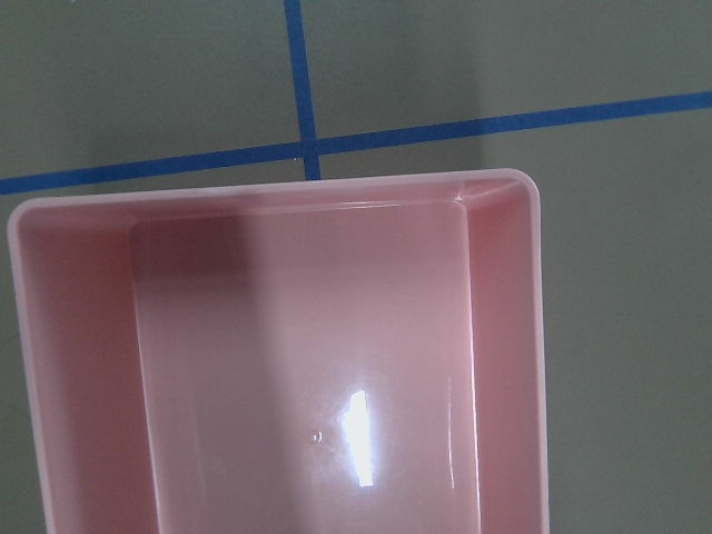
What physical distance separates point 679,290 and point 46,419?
0.385 metres

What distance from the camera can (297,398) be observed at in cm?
34.8

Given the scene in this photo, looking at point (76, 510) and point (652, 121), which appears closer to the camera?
point (76, 510)

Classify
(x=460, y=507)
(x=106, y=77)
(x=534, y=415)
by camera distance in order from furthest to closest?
(x=460, y=507), (x=106, y=77), (x=534, y=415)

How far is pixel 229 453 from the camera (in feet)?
1.153

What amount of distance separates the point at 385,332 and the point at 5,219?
263mm

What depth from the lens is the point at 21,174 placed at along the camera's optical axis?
1.102 feet

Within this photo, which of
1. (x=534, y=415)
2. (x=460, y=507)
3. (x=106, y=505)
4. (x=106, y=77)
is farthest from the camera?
(x=460, y=507)

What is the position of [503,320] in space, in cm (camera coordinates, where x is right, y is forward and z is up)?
(8.1, 28.6, -3.1)

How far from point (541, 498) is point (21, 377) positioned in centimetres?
33.7

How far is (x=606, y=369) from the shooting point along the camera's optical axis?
13.80 inches

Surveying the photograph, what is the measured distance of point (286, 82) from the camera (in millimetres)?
330

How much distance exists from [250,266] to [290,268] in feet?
0.087

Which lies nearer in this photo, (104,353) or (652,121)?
(104,353)

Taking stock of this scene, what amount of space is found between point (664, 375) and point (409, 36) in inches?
11.18

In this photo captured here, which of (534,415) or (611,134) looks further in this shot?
(611,134)

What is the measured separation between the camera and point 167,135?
334 millimetres

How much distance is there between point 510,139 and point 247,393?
0.242 metres

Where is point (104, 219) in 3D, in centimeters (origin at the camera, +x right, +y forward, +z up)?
(-14.6, 29.7, 2.6)

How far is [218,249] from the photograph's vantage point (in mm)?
338

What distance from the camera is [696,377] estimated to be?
1.152ft

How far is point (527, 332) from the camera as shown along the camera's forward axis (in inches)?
9.96

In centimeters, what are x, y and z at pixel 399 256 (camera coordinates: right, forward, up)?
(2.8, 33.9, 0.6)
